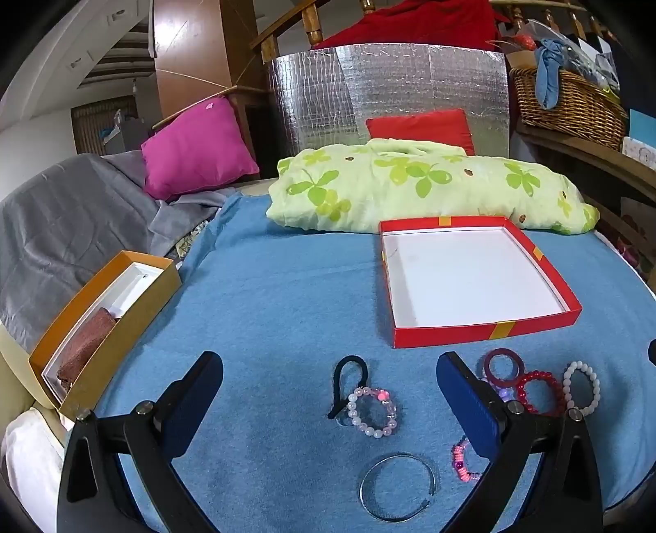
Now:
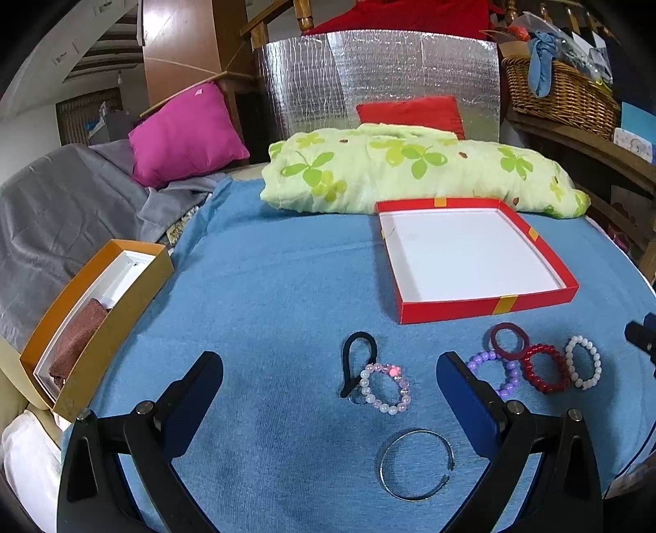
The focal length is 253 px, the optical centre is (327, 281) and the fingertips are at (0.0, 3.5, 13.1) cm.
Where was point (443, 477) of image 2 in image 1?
[423, 501]
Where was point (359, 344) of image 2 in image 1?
[351, 368]
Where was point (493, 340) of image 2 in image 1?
[487, 367]
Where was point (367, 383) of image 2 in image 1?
[355, 406]
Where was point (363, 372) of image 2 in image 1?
[351, 395]
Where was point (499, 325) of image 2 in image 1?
[495, 350]
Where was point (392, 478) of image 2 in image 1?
[372, 498]
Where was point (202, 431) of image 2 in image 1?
[198, 442]
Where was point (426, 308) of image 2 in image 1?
[420, 334]
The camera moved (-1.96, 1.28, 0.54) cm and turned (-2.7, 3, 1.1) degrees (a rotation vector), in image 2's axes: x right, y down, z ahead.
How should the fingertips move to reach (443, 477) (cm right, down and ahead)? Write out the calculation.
Same point in image 1: (423, 501)
Lens distortion: too large to triangulate
Depth: about 13.8 cm
Right of the camera: about 9.1 cm
Down from the camera: about 15.5 cm
Offset = (right, down, depth) - fingertips = (9.1, 15.5, 13.8) - (0.0, 3.5, 13.1) = (9.1, 12.0, 0.7) cm
Is that point where the fingertips would close? no
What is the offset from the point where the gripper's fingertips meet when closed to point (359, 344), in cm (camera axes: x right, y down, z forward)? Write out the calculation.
Same point in image 1: (351, 368)
Lens distortion: small
With the camera's turn undone = (351, 368) rotated by (2.7, -3, -1.1) degrees = (339, 354)
Parallax in x = 339 - 359 = -20 px
Pixels from centre = 339 - 327 = 12 px
Depth = (focal length * move right - pixels from centre * move ahead) / parallax = (253 * (-1.96) - 12 * 0.54) / (-20) = (-495.88 - 6.48) / (-20) = -502.36 / (-20) = 25.1 cm
Right of the camera: about 3.3 cm
Down from the camera: about 6.5 cm
Offset = (right, down, depth) - fingertips = (3.3, 6.5, 25.1) - (0.0, 3.5, 13.1) = (3.3, 3.0, 12.0) cm
Is that point where the fingertips would close? no
